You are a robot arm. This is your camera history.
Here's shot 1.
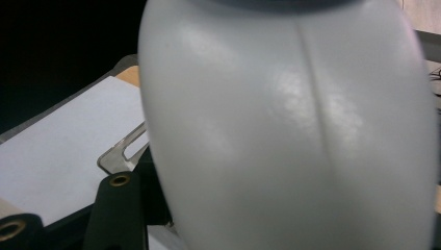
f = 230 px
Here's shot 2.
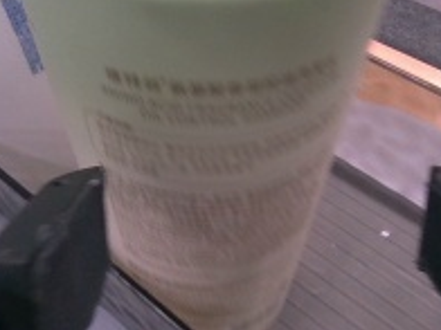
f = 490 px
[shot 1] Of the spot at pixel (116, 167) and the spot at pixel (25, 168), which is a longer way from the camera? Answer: the spot at pixel (25, 168)
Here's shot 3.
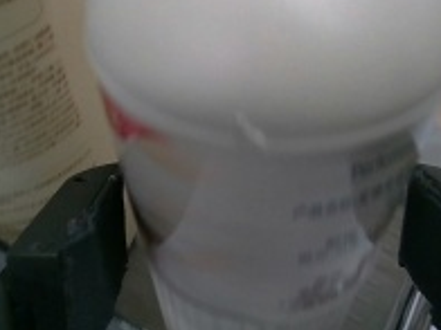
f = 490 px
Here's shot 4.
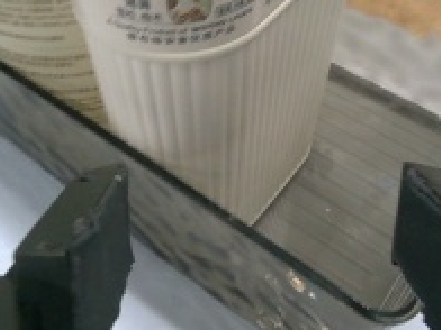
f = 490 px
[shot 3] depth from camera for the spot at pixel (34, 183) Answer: 15.9 centimetres
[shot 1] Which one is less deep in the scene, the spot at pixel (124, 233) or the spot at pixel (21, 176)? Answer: the spot at pixel (124, 233)
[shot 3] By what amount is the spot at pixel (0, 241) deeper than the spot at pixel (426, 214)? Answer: 6.7 centimetres
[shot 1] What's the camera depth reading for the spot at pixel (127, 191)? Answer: 6.8 centimetres
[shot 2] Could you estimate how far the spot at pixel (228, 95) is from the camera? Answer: 8.6 centimetres
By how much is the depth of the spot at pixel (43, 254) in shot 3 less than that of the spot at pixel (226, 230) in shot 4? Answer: 7.4 centimetres
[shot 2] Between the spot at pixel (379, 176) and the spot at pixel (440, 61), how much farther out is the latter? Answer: 102.2 centimetres
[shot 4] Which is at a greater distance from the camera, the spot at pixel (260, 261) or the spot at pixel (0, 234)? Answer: the spot at pixel (0, 234)
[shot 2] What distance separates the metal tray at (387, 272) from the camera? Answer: 24.2 centimetres
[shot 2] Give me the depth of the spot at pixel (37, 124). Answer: 22.0 centimetres
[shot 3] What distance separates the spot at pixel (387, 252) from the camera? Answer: 23.5 centimetres
